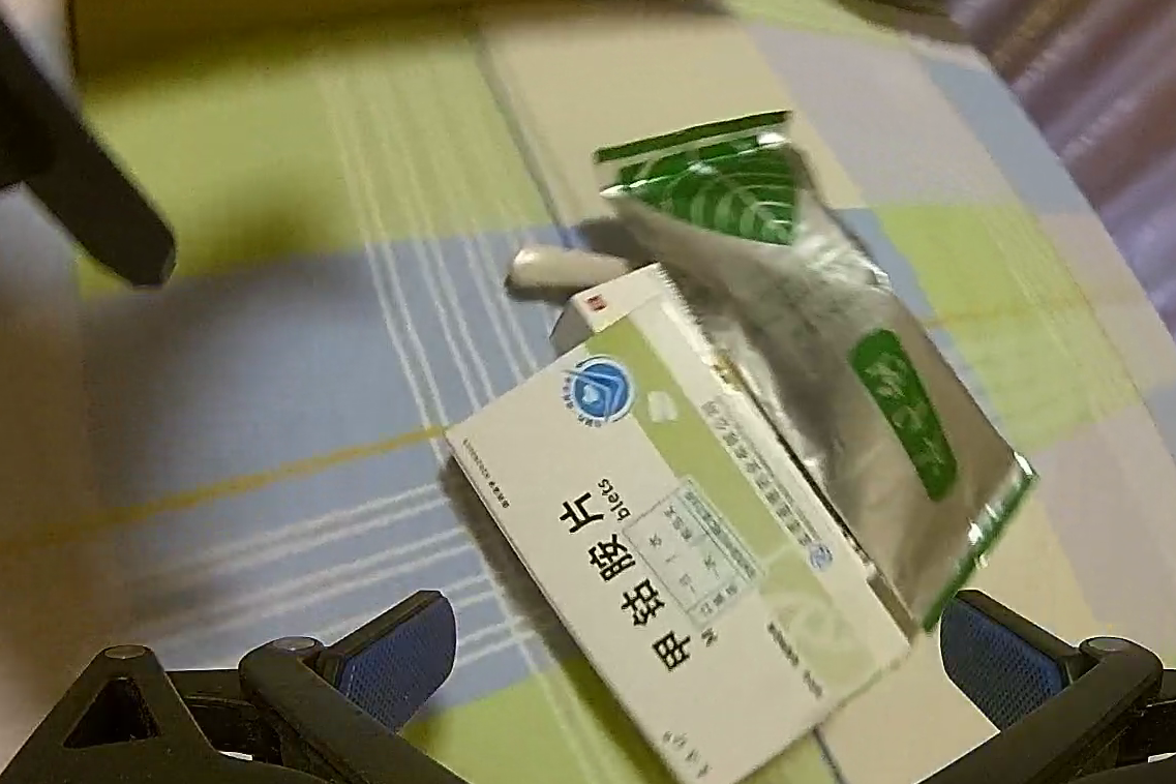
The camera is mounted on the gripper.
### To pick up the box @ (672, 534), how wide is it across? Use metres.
It's about 0.069 metres across.

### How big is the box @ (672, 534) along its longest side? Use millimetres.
Roughly 114 millimetres at its longest.

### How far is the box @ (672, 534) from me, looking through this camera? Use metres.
I'd estimate 0.188 metres.

